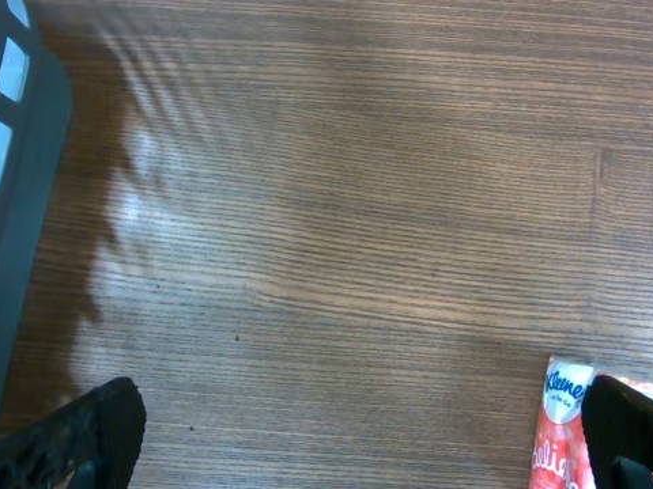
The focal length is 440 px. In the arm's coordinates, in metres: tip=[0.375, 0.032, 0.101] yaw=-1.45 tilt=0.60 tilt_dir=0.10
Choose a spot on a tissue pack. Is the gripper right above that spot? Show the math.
Tissue pack: at (565, 424)
Going straight down, the gripper lands at: (362, 352)
Gap right in the picture: about 0.080 m
Gap up in the picture: about -0.026 m
Picture right, in the arm's axes = (cos(yaw), sin(yaw)) = (cos(-1.45), sin(-1.45)) = (0.121, -0.993)
Picture up, in the arm's axes = (-sin(yaw), cos(yaw)) = (0.993, 0.121)
Move = gap right * picture right + gap up * picture up = 0.080 * (0.121, -0.993) + (-0.026) * (0.993, 0.121) = (-0.016, -0.083) m
New position = tip + move = (0.375, 0.032) + (-0.016, -0.083) = (0.359, -0.051) m
Distance to move = sqrt((-0.016)^2 + (-0.083)^2) = 0.085 m
Lined up (within 0.02 m)? 0.085 >= 0.02, so no
